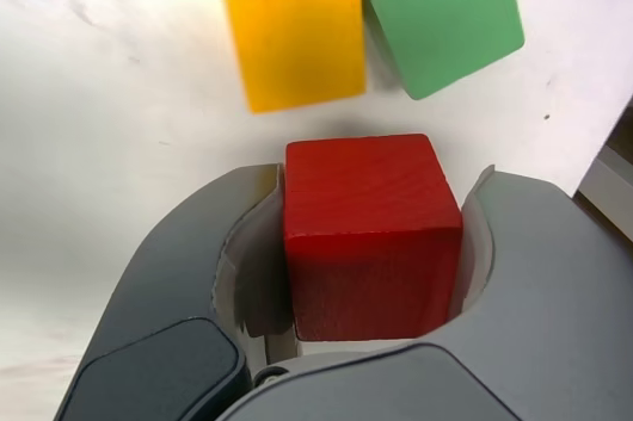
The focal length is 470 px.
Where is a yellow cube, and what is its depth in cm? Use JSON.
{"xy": [294, 6], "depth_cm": 13.9}
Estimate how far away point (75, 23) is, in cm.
17.2
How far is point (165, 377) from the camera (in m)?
0.067
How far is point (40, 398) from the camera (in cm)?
30.5
